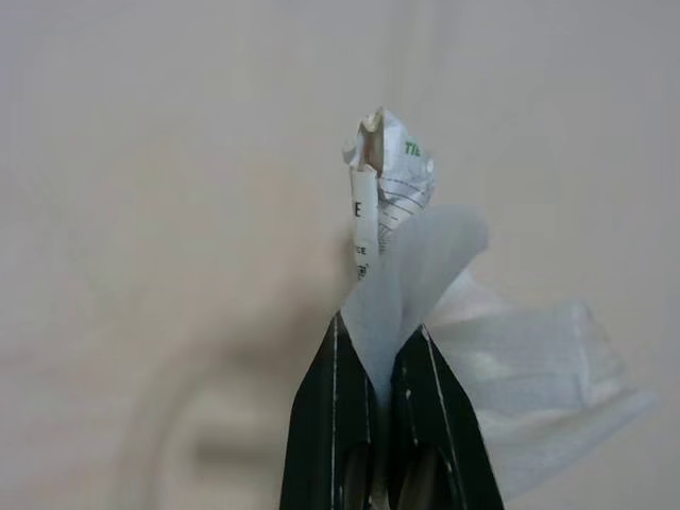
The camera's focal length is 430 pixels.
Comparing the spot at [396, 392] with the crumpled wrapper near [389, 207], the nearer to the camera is the spot at [396, 392].
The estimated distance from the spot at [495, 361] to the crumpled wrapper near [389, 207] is 4.7 cm.
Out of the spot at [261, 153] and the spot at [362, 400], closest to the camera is the spot at [362, 400].
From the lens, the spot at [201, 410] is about 17.0 cm away.
